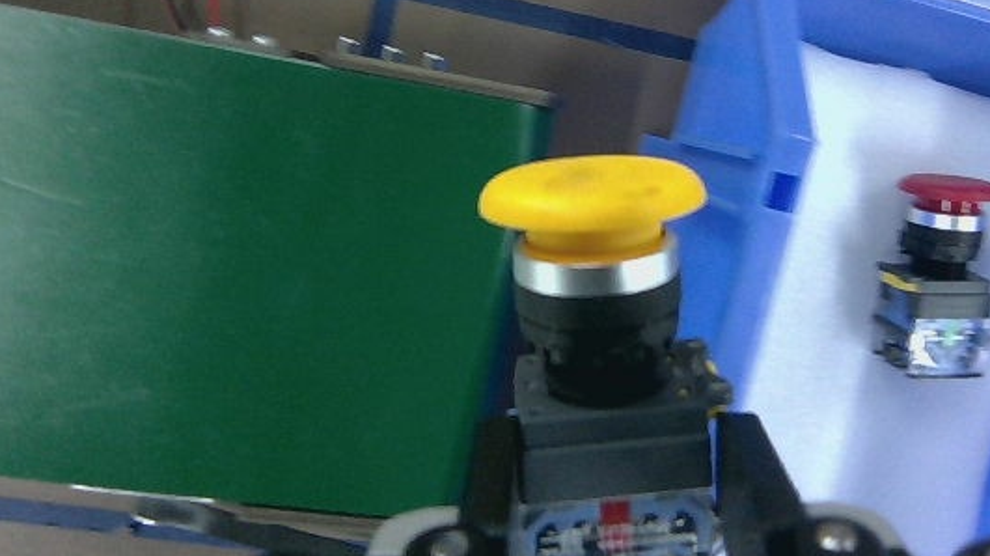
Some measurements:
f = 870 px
1. How far into the scene is the yellow cap, counting from the camera? Roughly is fine. Reply in plain English.
6 inches or so.
